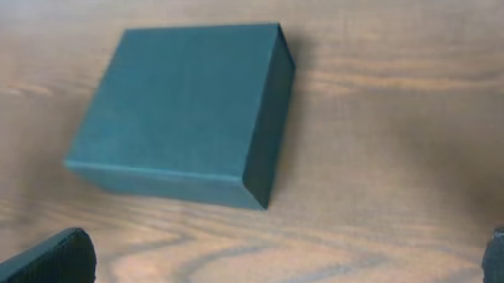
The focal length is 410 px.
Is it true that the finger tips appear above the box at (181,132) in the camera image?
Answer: no
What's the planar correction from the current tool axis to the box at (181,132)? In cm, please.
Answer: 10.2 to the left and 11.2 down
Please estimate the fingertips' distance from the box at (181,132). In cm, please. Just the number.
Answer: 31.7
